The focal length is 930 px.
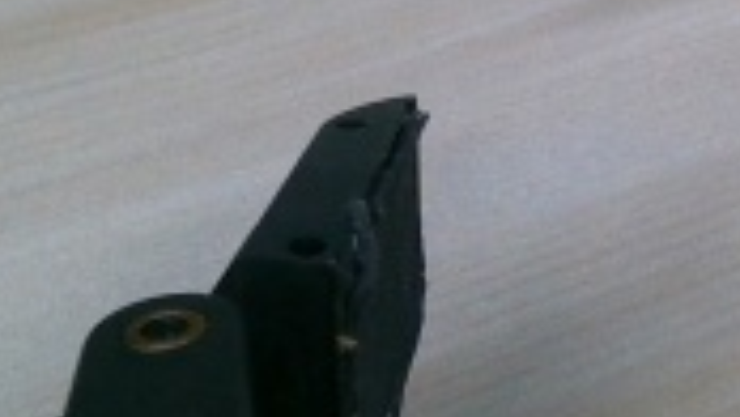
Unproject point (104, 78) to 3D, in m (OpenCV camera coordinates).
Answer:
(-0.042, -0.021, 0.157)

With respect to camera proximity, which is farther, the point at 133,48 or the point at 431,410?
the point at 133,48

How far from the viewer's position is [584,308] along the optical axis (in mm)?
138

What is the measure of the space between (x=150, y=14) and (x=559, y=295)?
83 mm

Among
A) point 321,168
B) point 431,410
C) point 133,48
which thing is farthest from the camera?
point 133,48

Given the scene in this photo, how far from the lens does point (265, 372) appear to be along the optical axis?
0.079 metres

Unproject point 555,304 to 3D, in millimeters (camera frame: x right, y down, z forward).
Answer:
(28, 14, 138)

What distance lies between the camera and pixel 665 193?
145 millimetres

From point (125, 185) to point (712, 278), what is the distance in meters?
0.091

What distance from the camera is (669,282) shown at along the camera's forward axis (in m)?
0.139

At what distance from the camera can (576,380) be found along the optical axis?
133 millimetres

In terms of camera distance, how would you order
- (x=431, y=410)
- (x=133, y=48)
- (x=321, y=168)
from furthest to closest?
(x=133, y=48), (x=431, y=410), (x=321, y=168)

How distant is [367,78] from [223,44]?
25mm

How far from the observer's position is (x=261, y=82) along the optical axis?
0.512 ft

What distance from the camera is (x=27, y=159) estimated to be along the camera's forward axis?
15.1cm

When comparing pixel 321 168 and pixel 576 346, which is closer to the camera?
pixel 321 168

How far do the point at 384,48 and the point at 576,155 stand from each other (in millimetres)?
37

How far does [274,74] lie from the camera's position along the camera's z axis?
157mm

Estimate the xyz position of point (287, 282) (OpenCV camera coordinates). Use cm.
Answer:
(-0.6, 0.6, 7.6)

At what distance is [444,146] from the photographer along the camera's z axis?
150 mm

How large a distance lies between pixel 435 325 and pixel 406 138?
0.157 feet

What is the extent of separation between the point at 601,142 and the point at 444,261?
34 mm

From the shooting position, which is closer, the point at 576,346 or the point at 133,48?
the point at 576,346
